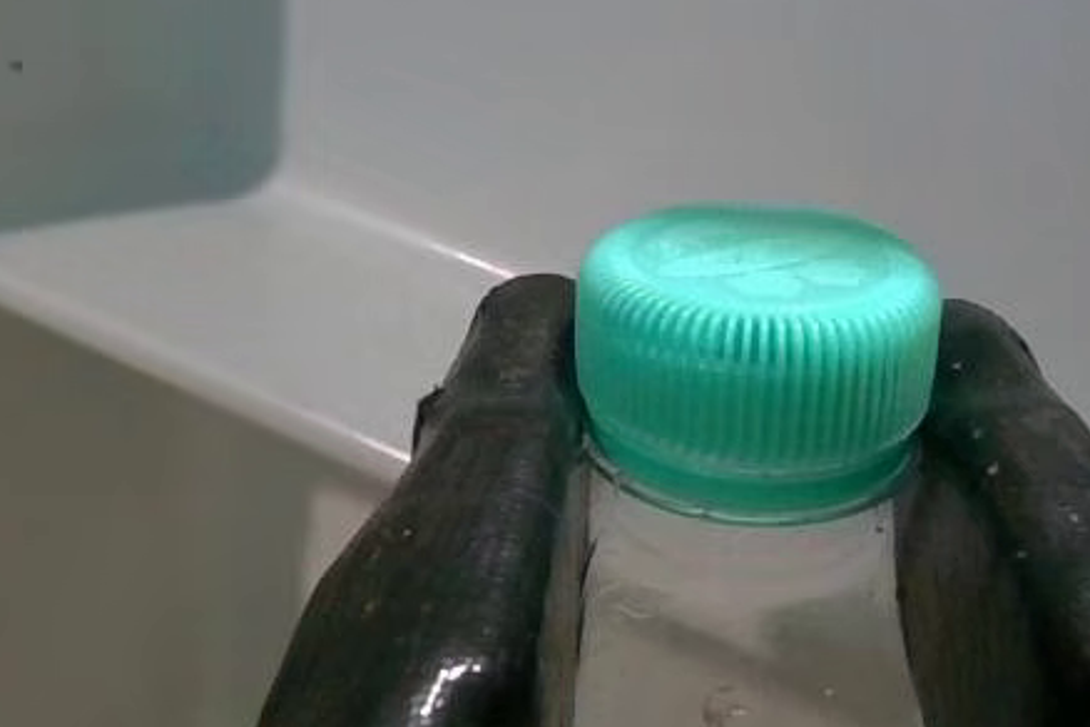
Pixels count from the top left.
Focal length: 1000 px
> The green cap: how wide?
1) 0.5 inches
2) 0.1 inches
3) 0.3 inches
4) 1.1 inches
4
